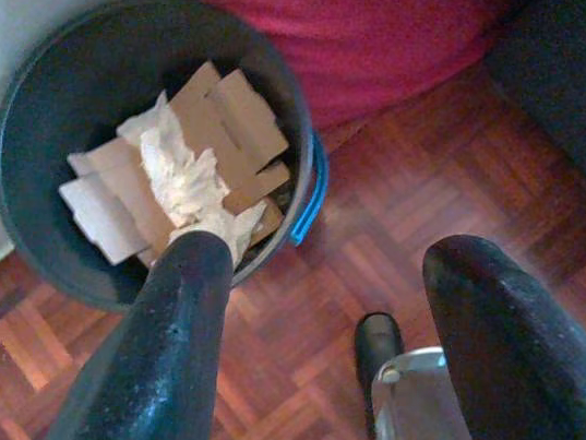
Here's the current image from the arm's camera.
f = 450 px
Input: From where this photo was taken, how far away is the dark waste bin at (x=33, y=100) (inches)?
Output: 17.1 inches
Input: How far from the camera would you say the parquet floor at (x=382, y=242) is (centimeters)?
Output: 64.5 centimeters
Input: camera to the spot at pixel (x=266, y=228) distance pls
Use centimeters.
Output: 52.8 centimeters
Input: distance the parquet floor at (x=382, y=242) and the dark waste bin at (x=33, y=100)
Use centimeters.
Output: 46.7 centimeters
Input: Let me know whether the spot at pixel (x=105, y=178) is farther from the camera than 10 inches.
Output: Yes
